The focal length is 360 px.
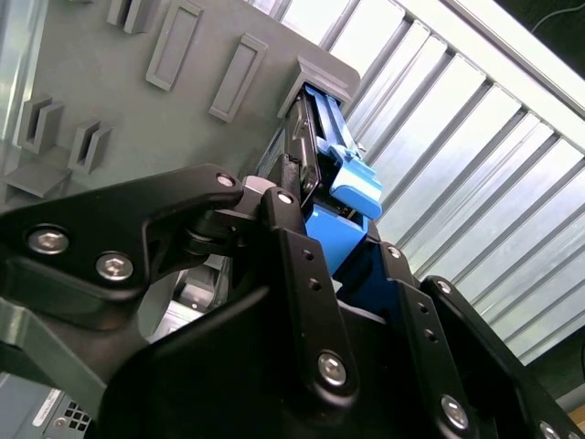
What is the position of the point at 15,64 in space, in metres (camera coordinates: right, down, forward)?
(-0.202, -0.111, 0.261)

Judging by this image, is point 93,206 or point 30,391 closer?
point 93,206

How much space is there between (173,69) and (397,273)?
0.712ft

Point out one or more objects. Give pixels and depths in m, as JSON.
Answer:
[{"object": "disk", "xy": [320, 118], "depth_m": 0.191}, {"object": "ribbed table", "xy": [457, 136], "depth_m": 0.294}, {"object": "stand", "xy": [111, 109], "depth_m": 0.271}]

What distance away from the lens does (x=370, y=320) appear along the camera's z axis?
92 mm

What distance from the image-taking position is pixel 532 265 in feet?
1.20

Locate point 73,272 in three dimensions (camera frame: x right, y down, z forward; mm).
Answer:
(-38, 10, 63)

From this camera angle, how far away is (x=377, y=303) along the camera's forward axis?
0.346ft

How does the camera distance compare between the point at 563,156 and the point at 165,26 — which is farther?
the point at 563,156

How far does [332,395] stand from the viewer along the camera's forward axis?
60 millimetres

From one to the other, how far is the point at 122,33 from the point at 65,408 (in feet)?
0.85

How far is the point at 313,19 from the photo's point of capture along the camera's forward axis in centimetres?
24.9

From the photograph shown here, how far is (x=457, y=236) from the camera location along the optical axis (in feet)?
1.13

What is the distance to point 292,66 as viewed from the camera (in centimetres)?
25.7

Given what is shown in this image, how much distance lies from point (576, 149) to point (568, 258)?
0.12 meters

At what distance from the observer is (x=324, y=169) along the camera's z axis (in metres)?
0.14

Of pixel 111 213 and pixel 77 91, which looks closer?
pixel 111 213

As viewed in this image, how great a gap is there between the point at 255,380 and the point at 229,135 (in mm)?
241
